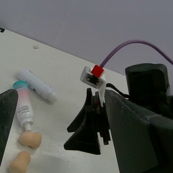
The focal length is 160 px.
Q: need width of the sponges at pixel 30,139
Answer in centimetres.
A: 4 centimetres.
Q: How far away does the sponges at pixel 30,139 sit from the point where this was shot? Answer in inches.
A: 16 inches.
